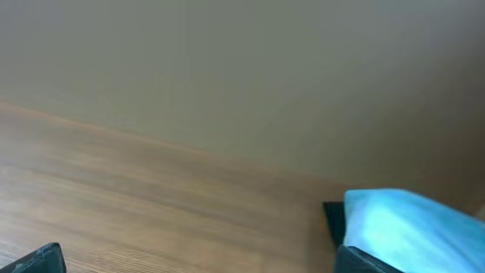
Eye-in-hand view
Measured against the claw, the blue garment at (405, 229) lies right.
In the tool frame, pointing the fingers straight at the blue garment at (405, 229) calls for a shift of 24 cm right and 15 cm down.
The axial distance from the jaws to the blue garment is 20 cm.
